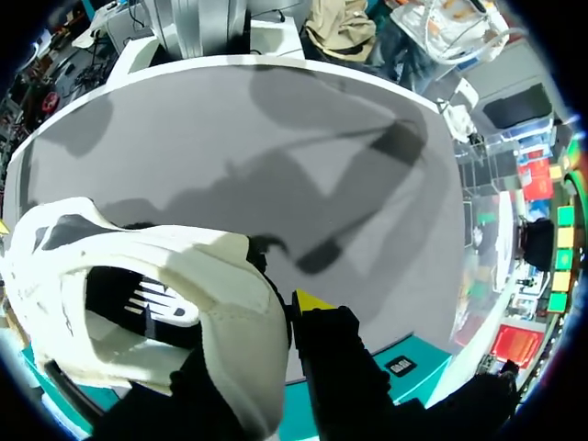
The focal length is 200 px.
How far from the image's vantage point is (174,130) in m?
0.248

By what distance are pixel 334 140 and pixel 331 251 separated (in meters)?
0.189

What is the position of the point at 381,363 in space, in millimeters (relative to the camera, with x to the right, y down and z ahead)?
(195, 297, 286)

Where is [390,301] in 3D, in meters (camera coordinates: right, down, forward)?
(0.208, 0.166, 0.331)

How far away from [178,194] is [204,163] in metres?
0.058

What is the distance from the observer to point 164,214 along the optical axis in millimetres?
242

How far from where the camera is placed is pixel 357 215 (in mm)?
316

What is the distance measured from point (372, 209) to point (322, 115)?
0.626ft

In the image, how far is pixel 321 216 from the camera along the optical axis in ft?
0.980

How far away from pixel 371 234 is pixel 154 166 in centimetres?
37.6

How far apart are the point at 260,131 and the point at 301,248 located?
19.2cm

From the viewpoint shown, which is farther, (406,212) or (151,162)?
(406,212)

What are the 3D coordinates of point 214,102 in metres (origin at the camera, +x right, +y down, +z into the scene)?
(-0.122, -0.196, 0.265)

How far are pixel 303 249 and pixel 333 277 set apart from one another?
70 mm

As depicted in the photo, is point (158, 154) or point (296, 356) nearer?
point (158, 154)

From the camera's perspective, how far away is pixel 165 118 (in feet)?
0.800

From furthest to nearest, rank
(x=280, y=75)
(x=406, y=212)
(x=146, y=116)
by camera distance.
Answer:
1. (x=406, y=212)
2. (x=280, y=75)
3. (x=146, y=116)

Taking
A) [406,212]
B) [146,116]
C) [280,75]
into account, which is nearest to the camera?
[146,116]

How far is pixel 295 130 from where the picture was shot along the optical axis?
296 mm

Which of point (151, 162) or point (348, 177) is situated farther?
point (348, 177)

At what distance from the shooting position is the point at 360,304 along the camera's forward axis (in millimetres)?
312

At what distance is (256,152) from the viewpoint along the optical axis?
0.915ft

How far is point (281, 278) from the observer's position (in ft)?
0.919
